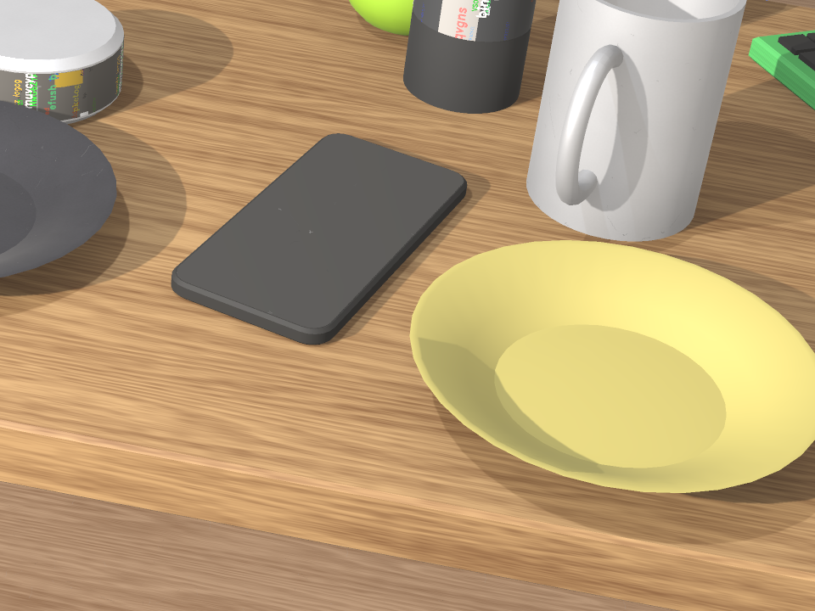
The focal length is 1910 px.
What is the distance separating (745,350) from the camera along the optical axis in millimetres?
783

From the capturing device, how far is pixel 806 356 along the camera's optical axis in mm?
768

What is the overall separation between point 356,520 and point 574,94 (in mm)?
212

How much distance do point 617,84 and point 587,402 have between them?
0.152m

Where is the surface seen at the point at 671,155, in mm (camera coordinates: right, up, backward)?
(117, 66, -845)

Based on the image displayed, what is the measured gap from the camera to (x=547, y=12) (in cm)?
105.6

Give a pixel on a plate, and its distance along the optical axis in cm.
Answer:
(616, 366), 77.8 cm

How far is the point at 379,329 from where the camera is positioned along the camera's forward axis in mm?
785

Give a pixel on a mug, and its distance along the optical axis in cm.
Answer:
[631,113], 83.0 cm

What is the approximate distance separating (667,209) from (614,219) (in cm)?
2.5

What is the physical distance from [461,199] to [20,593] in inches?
48.27

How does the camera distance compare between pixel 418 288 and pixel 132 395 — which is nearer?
pixel 132 395

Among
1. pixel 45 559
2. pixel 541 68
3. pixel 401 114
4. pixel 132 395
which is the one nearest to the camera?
pixel 132 395

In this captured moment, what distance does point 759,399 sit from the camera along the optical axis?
2.496 ft

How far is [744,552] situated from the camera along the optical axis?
2.288ft

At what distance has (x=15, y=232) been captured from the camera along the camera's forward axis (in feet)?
2.638

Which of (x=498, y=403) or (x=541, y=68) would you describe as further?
(x=541, y=68)

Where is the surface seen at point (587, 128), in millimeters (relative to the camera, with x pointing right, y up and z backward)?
(79, 78, -842)

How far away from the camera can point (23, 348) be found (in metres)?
0.745
